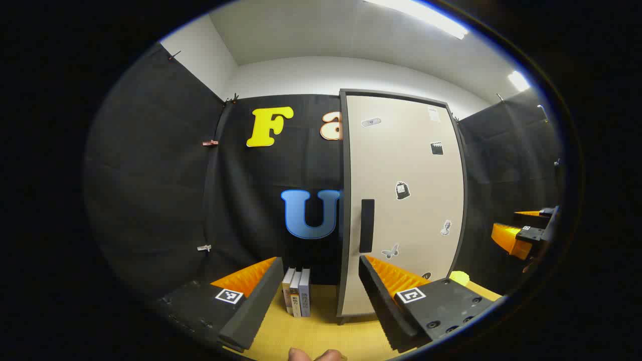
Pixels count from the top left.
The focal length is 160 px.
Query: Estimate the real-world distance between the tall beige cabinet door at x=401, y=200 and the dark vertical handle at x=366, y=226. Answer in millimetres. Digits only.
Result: 122
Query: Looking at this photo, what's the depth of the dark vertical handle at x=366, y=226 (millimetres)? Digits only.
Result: 372
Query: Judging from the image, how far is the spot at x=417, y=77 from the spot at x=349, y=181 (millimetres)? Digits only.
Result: 1636
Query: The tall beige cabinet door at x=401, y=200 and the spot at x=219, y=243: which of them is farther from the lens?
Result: spot at x=219, y=243
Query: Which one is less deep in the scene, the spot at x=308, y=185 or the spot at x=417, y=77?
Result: spot at x=308, y=185
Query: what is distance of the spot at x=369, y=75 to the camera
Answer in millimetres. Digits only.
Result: 1023
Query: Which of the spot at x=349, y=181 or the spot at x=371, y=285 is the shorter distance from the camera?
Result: spot at x=371, y=285
